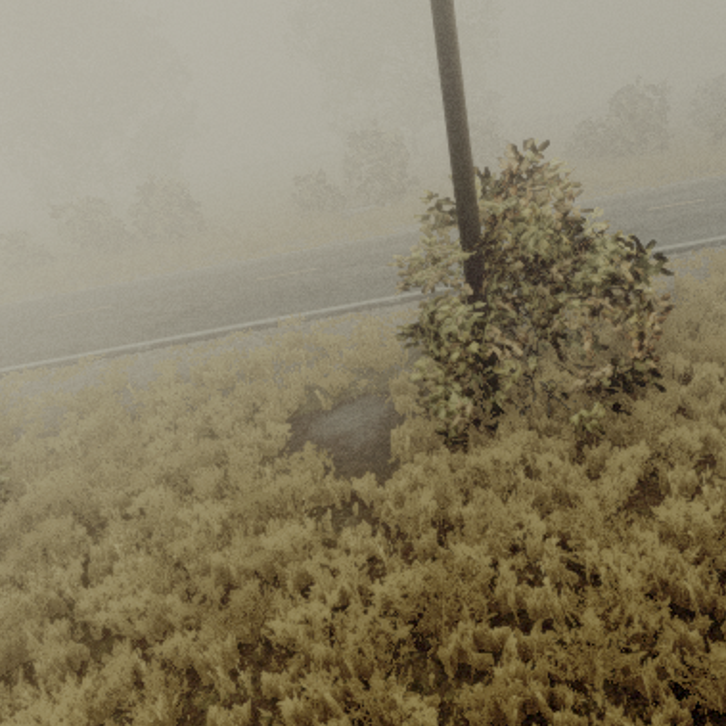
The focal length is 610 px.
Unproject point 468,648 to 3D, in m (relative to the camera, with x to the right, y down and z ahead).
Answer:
(0.90, 2.36, 5.28)

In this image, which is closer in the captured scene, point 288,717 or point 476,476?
point 288,717

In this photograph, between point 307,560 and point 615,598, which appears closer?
point 615,598

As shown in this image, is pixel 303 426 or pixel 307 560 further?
pixel 303 426

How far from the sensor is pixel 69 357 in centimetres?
1454

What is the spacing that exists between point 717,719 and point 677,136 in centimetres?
3333

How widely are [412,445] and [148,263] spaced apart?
18.8 meters

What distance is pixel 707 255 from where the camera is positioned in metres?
13.3

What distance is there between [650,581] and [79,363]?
1249cm

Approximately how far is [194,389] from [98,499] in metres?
3.50

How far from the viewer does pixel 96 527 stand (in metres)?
8.59

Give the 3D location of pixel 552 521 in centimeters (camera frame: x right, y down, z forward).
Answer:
(207, 170, 665)

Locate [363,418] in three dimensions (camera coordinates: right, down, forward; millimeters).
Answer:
(30, 860, 10004)

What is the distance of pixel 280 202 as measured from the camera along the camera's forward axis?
3338 centimetres

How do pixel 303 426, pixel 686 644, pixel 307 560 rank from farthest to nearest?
pixel 303 426 > pixel 307 560 > pixel 686 644

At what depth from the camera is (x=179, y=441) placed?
389 inches

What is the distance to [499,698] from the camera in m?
4.83

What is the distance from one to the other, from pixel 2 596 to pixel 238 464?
2.92 meters

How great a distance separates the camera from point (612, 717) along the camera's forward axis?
4.71 m

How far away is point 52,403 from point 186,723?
8.45 metres

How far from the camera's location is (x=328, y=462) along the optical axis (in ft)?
27.1

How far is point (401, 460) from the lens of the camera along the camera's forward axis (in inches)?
314

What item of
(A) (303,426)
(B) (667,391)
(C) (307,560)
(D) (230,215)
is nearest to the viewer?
(C) (307,560)
